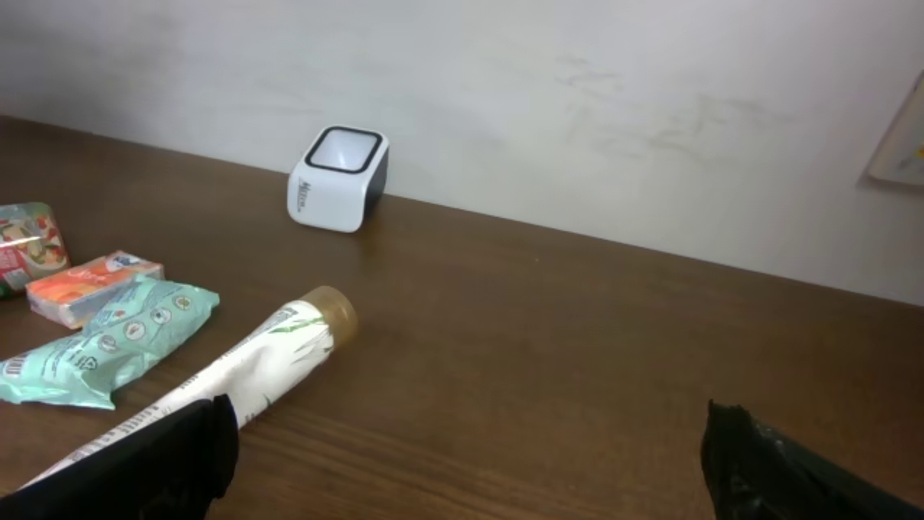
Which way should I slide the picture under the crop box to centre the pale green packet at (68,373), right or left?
right
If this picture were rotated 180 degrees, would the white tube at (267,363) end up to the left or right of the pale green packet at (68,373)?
left
